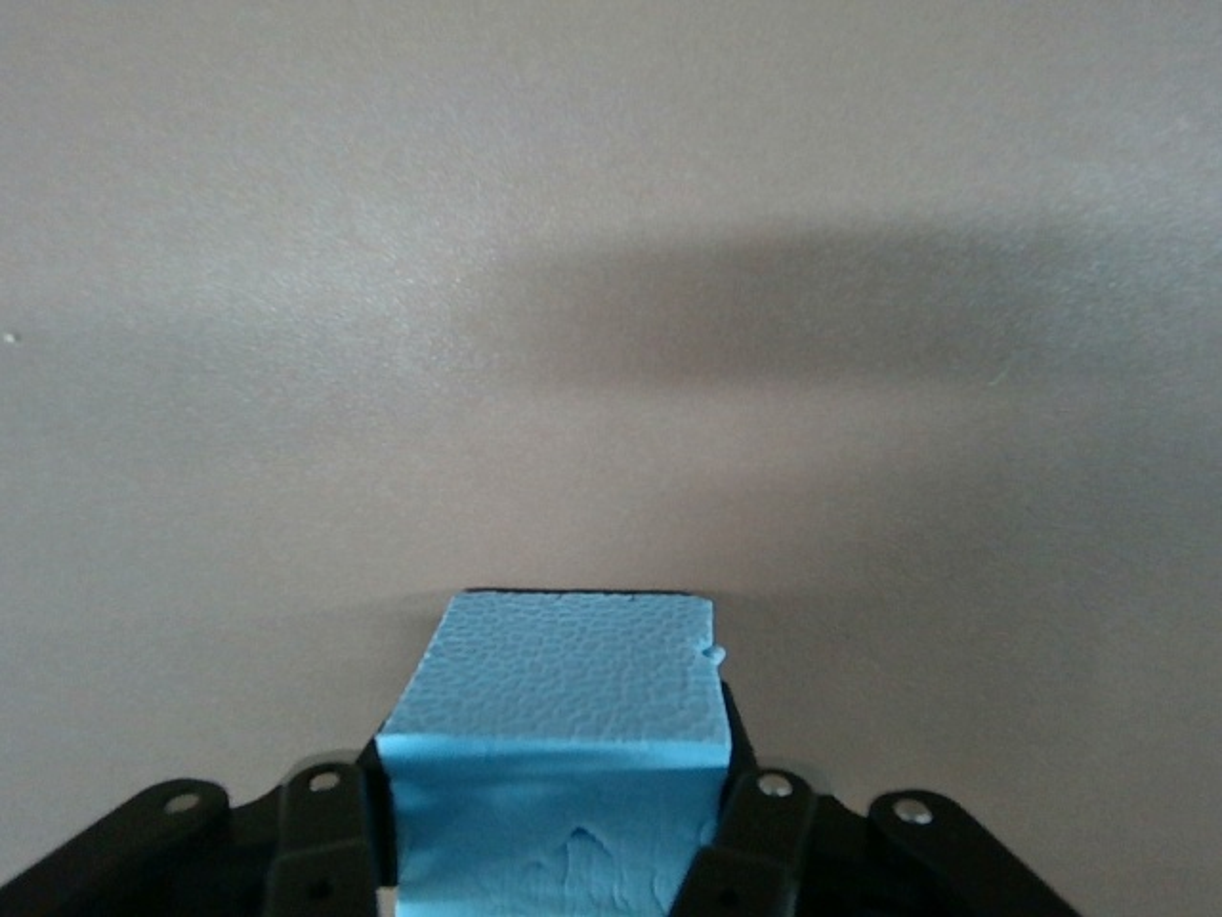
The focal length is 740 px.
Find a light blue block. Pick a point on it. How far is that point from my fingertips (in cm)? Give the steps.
Where the fingertips would meet: pixel (570, 746), depth ~ 16.4 cm
Light blue block: pixel (554, 744), depth ~ 11.9 cm
Ahead = object depth - fingertip depth = 11.9 - 16.4 = -4.5 cm
Right of the fingertips ~ 0.0 cm
Down from the fingertips ~ -1.8 cm
Total distance = sqrt(ahead**2 + right**2 + down**2) = sqrt((-4.5)**2 + 0.0**2 + (-1.8)**2) = 4.8 cm
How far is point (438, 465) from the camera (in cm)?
16.4
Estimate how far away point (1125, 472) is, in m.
0.16
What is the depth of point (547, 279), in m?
0.15
